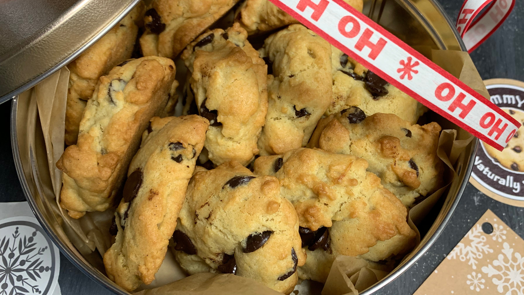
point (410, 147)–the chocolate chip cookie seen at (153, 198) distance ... 11 centimetres
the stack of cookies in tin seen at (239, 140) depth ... 27 centimetres
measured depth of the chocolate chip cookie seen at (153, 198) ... 25 centimetres
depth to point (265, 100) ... 28 centimetres
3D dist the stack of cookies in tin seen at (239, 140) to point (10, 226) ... 14 centimetres
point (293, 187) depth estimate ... 26 centimetres
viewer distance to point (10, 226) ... 32 centimetres
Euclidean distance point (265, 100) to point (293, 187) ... 4 centimetres
